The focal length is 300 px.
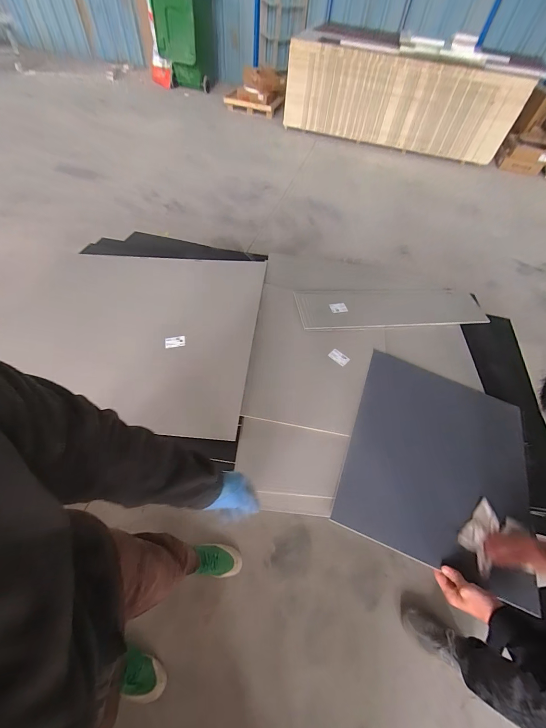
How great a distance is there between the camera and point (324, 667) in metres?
1.018

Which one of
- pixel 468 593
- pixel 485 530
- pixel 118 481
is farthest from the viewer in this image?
pixel 485 530

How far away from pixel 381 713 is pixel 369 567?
0.391m

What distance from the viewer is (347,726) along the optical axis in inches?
37.16

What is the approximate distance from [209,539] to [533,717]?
3.276 ft

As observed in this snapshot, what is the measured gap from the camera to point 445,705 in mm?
1000

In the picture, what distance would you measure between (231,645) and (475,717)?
836 mm

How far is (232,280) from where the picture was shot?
50.98 inches

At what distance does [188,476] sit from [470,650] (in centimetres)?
117.9

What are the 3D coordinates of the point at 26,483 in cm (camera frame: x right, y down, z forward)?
(-16.4, 8.0, 20.0)

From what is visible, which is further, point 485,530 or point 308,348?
point 308,348

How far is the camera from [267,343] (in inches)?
40.23

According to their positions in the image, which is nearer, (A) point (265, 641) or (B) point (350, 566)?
(A) point (265, 641)

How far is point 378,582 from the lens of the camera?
45.90 inches

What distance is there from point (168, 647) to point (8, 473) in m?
1.239

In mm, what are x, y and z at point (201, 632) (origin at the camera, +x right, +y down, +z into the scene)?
(-249, 938, 1047)

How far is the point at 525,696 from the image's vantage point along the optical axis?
0.690 metres

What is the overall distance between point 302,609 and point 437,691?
0.505 m

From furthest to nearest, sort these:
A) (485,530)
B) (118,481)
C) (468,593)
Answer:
1. (485,530)
2. (468,593)
3. (118,481)

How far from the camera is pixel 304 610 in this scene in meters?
1.107

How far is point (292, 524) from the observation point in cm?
121.8

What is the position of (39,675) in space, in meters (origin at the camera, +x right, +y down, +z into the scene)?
(-0.150, 0.200, 0.193)

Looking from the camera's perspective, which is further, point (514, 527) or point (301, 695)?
point (301, 695)
